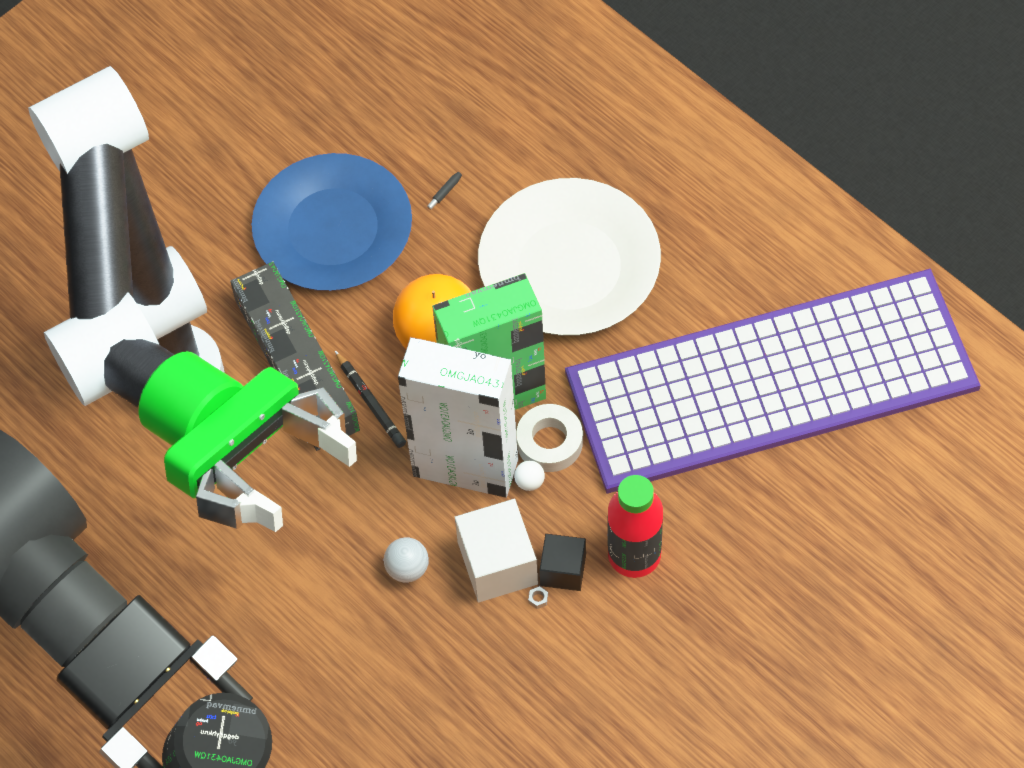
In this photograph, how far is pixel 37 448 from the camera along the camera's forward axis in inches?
92.92

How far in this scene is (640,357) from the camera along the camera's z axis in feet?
7.76

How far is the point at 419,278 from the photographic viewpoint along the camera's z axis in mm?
2360

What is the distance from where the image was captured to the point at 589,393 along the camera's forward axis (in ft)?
7.71

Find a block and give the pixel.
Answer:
(562,562)

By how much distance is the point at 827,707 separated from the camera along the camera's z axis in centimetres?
221.6

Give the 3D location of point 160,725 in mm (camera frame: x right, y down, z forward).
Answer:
(-306, 297, 2229)

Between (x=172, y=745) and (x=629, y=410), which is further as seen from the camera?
(x=629, y=410)

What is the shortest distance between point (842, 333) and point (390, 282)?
0.43m

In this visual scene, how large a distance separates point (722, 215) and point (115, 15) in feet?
2.14

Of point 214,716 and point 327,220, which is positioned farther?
point 327,220

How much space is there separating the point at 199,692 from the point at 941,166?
55.11 inches

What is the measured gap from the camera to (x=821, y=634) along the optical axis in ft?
7.38

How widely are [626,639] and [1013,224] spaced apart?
116.1cm

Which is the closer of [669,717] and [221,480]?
[221,480]

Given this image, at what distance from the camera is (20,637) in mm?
2272

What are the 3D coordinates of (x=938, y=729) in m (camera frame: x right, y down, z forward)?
(0.367, 0.297, 2.204)

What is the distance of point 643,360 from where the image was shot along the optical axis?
7.753 ft
